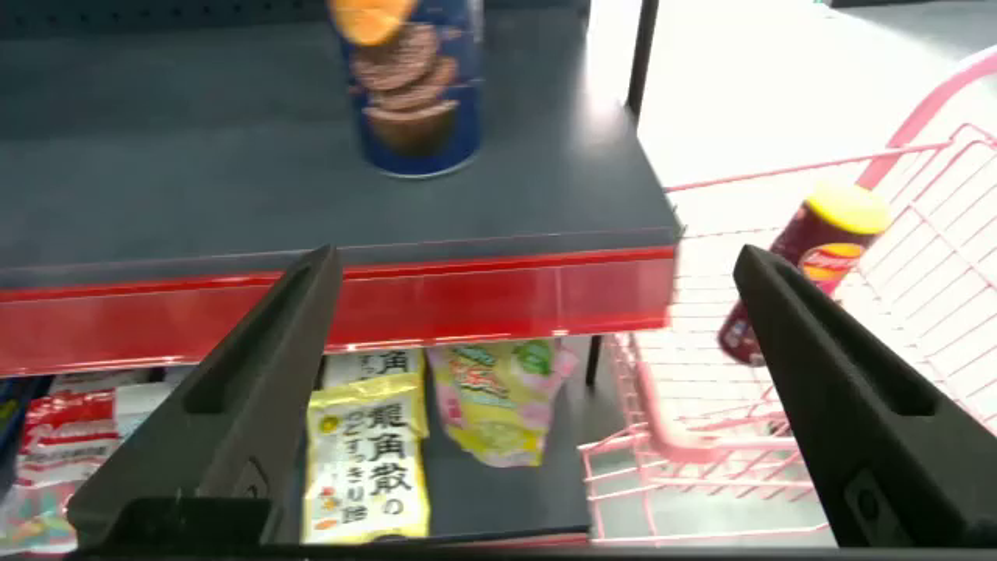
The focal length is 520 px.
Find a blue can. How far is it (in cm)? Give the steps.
Location: (408, 86)
Edges: (349, 88), (479, 88)
Size in the image = 479 − 349 = 130 px
Actual size ≈ 5.6 cm
Depth = focal length × actual size / size in the image = 520 × 5.6 / 130 = 22.4 cm
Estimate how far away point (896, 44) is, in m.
2.198
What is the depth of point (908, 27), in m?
2.294
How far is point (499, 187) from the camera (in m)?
0.236
